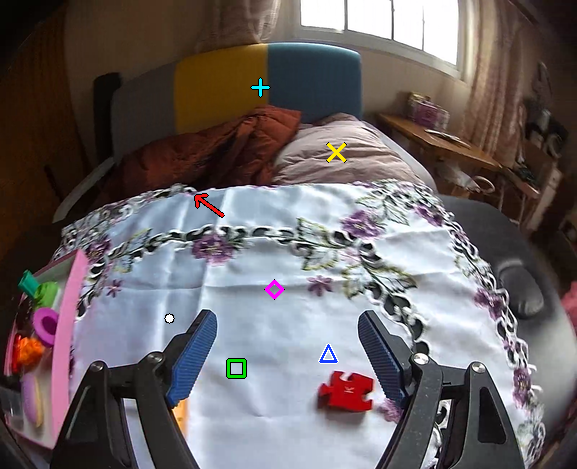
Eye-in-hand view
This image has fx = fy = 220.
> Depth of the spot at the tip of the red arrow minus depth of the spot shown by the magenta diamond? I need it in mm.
Roughly 127 millimeters
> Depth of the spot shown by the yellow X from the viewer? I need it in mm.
Roughly 482 millimeters
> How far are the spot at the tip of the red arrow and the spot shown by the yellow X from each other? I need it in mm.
Roughly 334 millimeters
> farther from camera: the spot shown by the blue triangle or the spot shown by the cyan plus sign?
The spot shown by the cyan plus sign
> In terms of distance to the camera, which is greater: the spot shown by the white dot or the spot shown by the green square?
The spot shown by the white dot
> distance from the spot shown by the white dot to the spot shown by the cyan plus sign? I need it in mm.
Roughly 814 millimeters
